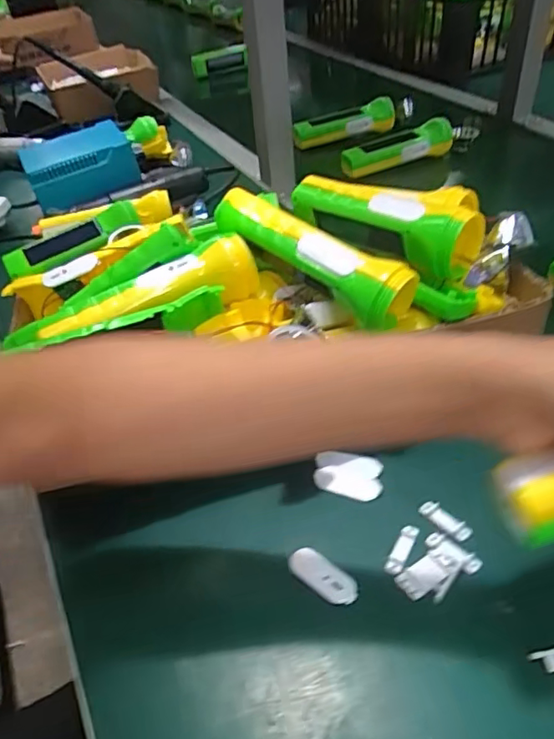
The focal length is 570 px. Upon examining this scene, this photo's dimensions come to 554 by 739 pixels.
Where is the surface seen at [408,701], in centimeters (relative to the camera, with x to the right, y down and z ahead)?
(7.5, 18.9, 31.1)

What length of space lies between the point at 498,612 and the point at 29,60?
1.604 meters

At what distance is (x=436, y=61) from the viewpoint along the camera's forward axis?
1274 mm

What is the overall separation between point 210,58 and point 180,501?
1.337 metres

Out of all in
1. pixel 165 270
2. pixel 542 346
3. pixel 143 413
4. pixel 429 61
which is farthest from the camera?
pixel 429 61

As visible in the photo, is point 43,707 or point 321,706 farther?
point 43,707

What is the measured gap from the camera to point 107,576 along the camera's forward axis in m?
0.384

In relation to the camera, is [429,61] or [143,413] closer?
[143,413]

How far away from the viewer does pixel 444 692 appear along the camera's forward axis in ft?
1.024

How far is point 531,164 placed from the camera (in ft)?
3.369

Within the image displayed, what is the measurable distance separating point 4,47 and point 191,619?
4.961 ft

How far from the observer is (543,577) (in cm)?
35.3

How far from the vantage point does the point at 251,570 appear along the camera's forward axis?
383 millimetres

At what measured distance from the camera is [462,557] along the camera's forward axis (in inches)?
14.55

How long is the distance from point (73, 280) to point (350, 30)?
1351 mm

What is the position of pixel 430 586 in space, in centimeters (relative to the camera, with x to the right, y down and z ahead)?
(10.0, 14.1, 35.9)

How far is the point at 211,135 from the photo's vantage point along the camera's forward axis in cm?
108.1

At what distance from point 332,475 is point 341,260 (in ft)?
0.528

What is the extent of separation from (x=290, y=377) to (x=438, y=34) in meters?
1.240

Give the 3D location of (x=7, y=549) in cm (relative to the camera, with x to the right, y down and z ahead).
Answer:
(-66.2, 44.5, 137.9)

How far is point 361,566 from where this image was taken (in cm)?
37.3

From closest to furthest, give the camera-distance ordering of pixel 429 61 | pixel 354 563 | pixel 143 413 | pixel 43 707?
pixel 143 413
pixel 354 563
pixel 43 707
pixel 429 61

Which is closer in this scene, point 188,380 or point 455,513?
point 188,380
